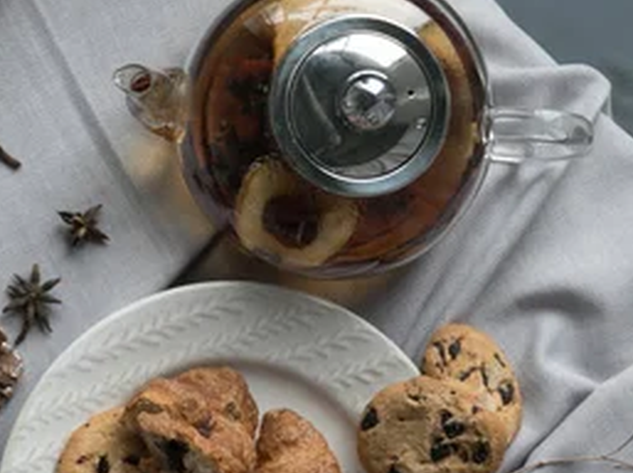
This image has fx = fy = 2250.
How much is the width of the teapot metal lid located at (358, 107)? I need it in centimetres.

8.1 cm

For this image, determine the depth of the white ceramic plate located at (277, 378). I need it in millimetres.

1100 mm

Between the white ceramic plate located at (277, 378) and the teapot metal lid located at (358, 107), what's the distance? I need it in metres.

0.152 m

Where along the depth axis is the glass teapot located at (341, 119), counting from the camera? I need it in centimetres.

101.5 cm

